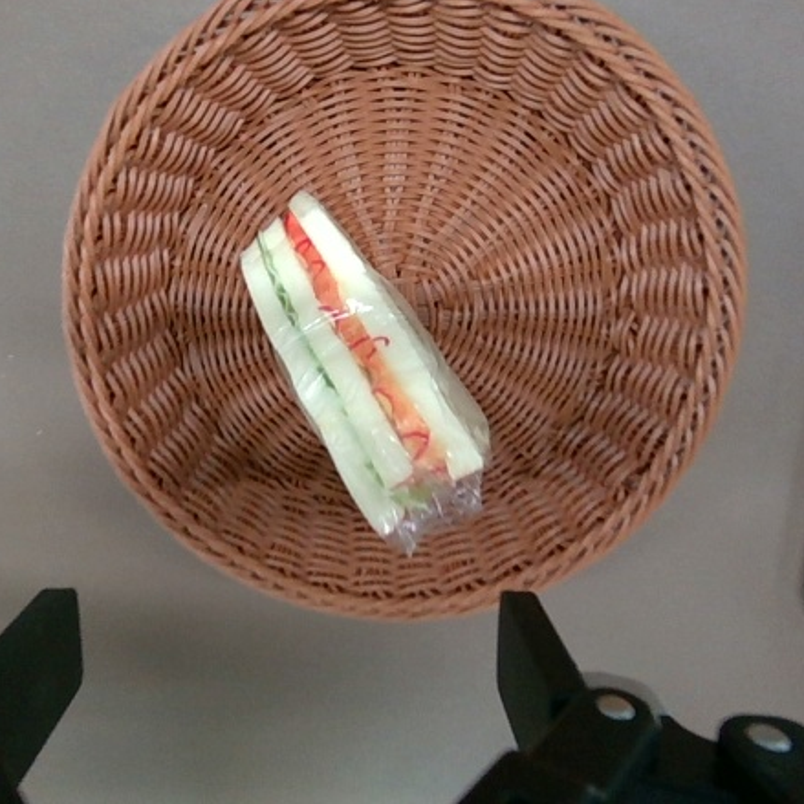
Find the gripper-frame vertical offset from the pointing axis to the basket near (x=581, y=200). Report lengths in millimeters. Answer in JSON. Count up as positive.
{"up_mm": 104}
To center the gripper on the basket, go left or right? Answer in JSON.
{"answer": "right"}
Range to the basket? Report lengths in millimeters. Answer in JSON.
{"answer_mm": 327}
